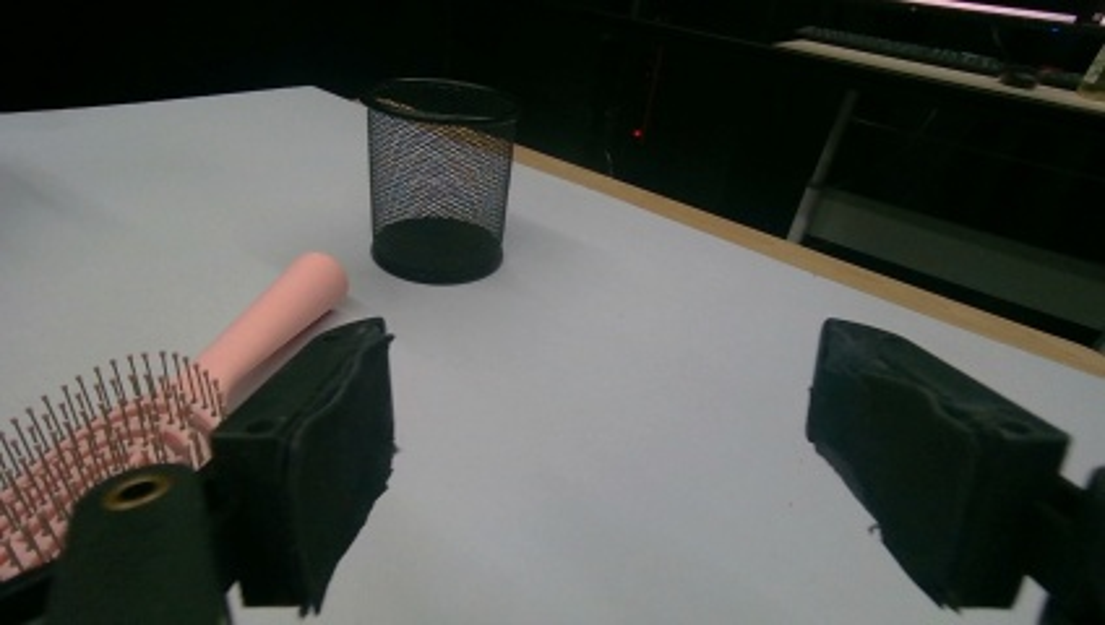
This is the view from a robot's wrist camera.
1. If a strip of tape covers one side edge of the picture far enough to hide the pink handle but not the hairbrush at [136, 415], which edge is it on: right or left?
right
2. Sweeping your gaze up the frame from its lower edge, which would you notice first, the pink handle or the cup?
the pink handle
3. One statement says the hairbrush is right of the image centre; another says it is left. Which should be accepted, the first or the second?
the second
